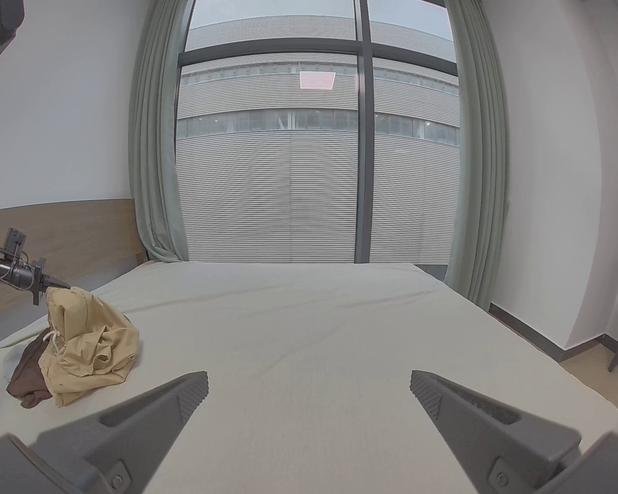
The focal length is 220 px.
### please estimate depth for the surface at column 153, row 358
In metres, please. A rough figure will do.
About 0.47 metres

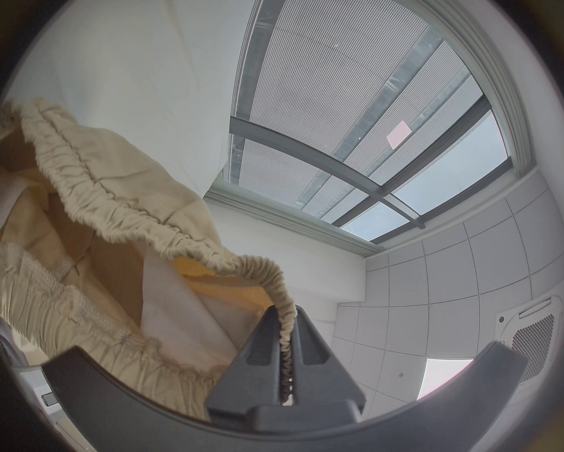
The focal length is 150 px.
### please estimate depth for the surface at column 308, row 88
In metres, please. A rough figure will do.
About 0.83 metres

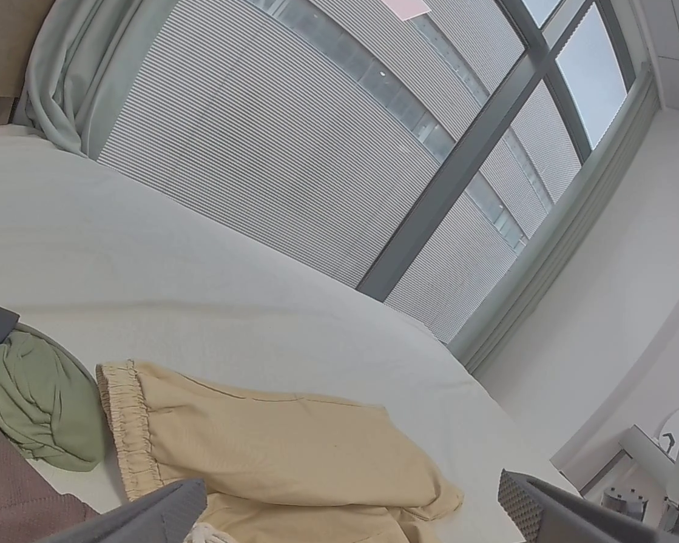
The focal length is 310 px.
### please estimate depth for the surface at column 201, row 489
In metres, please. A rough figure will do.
About 0.08 metres

